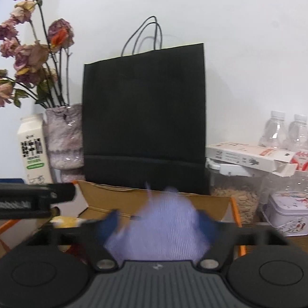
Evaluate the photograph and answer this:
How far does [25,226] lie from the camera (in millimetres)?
216

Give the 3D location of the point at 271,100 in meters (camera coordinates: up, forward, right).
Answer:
(0.126, 0.313, 0.257)

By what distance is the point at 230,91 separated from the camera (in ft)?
1.119

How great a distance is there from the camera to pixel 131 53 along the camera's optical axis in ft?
1.262

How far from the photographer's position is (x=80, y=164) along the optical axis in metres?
0.371

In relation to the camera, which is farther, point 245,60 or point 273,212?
point 245,60

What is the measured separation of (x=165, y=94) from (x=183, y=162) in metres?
0.116

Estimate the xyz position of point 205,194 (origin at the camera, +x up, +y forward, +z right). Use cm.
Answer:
(-6.9, 28.3, 8.7)

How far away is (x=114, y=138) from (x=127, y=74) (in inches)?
4.85

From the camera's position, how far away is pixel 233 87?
0.336 metres

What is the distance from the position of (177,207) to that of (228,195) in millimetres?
202

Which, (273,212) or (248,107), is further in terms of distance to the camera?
(248,107)

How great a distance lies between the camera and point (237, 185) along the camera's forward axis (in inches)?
11.22

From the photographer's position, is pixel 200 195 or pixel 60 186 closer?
pixel 60 186

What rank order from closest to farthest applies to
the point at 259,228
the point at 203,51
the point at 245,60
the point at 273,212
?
1. the point at 259,228
2. the point at 203,51
3. the point at 273,212
4. the point at 245,60

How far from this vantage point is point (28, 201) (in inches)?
3.84

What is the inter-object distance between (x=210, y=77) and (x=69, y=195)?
0.351 m

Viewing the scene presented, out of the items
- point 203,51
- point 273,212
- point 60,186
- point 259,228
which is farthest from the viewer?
point 273,212

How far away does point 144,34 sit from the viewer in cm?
36.2

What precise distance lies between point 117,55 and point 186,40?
0.175 m

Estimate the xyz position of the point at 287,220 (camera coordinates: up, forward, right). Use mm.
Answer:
(-111, 228, 236)

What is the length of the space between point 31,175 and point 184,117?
1.253ft

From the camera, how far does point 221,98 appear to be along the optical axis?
0.352 m
